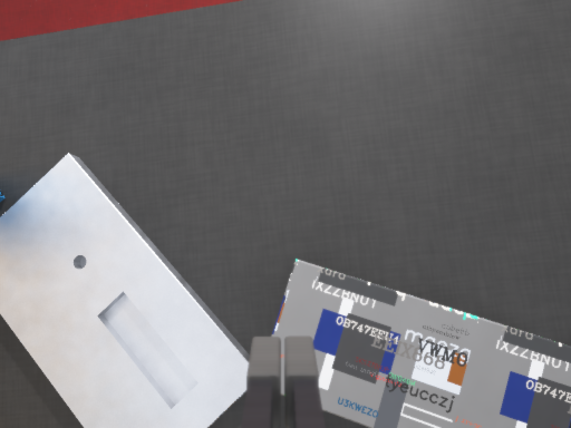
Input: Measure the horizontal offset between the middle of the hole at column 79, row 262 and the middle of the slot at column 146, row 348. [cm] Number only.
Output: 7.0
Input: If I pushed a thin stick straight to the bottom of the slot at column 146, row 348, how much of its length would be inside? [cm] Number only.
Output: 0.6
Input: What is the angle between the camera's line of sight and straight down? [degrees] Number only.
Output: 10
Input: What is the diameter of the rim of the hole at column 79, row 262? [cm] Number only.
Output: 0.9
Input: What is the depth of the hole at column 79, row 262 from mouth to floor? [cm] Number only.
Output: 0.7
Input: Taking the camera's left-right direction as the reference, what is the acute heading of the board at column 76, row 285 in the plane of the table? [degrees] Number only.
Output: 47
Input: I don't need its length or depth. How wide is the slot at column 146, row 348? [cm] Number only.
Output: 2.2
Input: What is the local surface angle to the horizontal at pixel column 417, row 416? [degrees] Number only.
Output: 0
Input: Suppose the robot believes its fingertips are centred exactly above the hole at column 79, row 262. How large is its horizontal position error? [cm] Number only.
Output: 14.7
